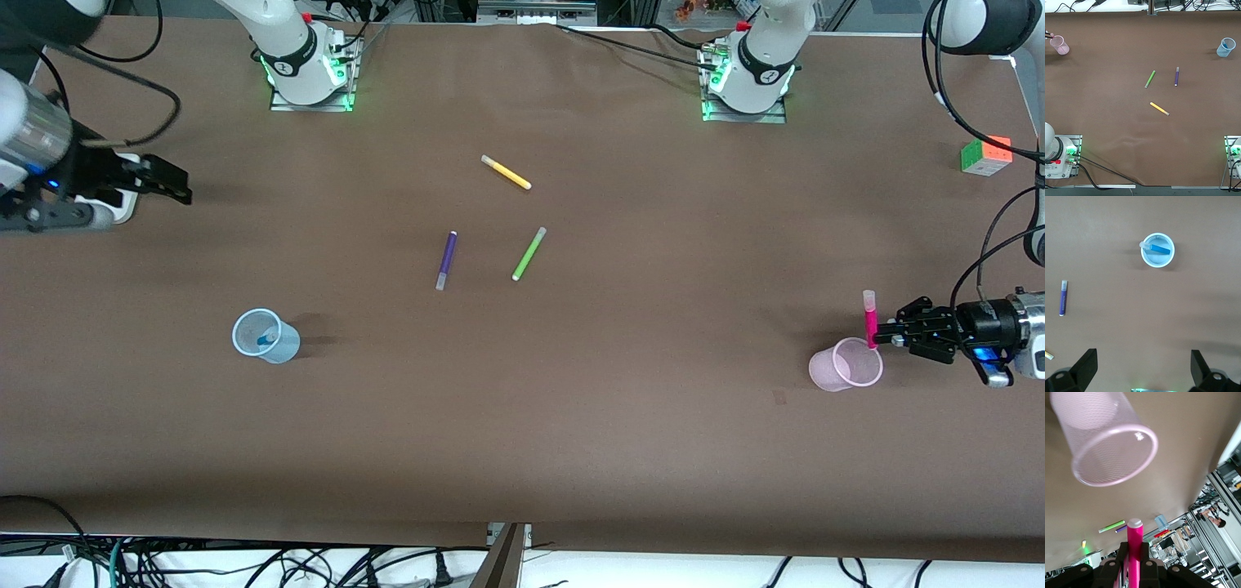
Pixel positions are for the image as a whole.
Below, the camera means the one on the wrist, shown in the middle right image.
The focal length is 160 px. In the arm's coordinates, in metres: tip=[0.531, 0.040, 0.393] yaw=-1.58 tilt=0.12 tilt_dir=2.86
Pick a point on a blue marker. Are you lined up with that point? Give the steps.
Blue marker: at (1158, 249)
Spot straight below the gripper: (1155, 286)
Error right in the picture ≈ 0.012 m
Error up in the picture ≈ 0.120 m
Picture right, in the arm's axes = (cos(yaw), sin(yaw)) = (cos(-1.58), sin(-1.58)) = (-0.009, -1.000)
Picture up, in the arm's axes = (-sin(yaw), cos(yaw)) = (1.000, -0.009)
Move = error right × picture right + error up × picture up = 0.012 × (-0.009, -1.000) + 0.120 × (1.000, -0.009) = (0.120, -0.013) m
New position = tip + move = (0.531, 0.040) + (0.120, -0.013) = (0.651, 0.027) m
Length of the move = √(0.120² + (-0.013)²) = 0.121 m
Lined up (within 0.02 m)? 0.121 ≥ 0.02, so no
